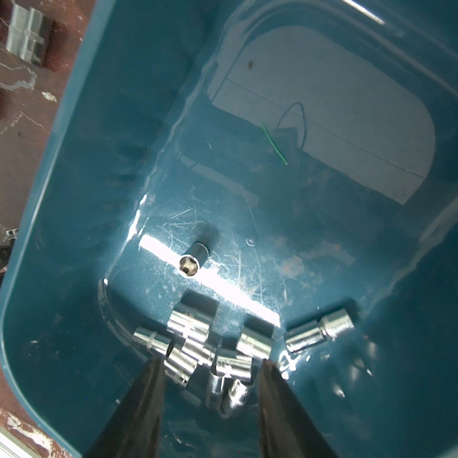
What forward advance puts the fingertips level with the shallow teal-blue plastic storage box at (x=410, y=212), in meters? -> 0.051m
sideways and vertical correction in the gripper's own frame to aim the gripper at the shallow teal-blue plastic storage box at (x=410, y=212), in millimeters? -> 96mm right and 38mm up
